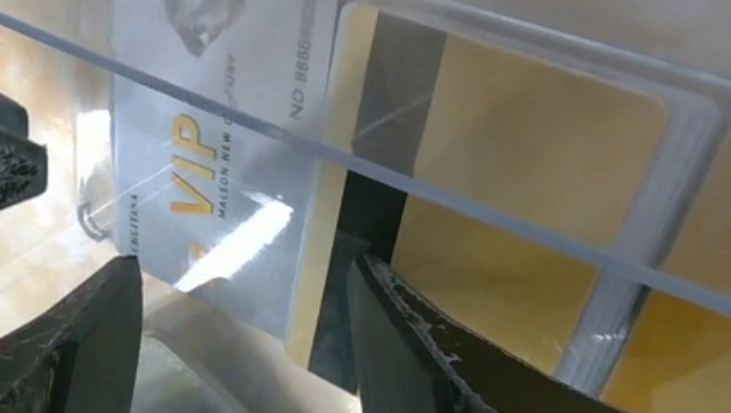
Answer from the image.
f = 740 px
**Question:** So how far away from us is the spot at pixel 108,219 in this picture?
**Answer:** 19.6 cm

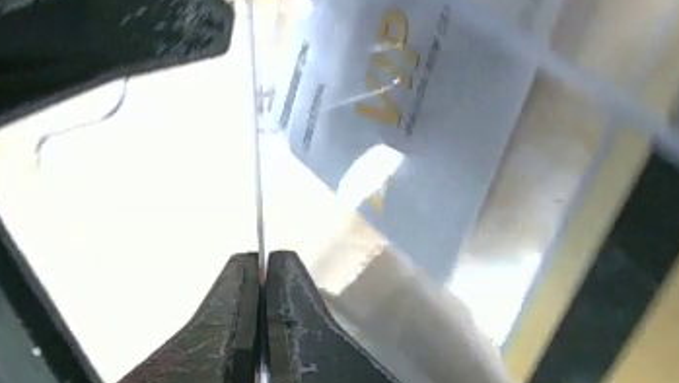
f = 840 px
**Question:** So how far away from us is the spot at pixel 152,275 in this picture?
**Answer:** 29.0 cm

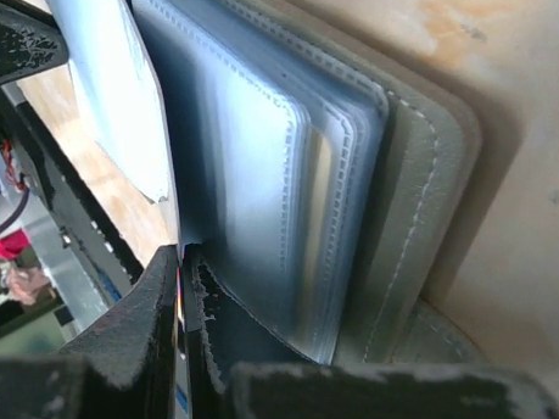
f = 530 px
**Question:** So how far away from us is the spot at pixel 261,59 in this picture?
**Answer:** 8.5 cm

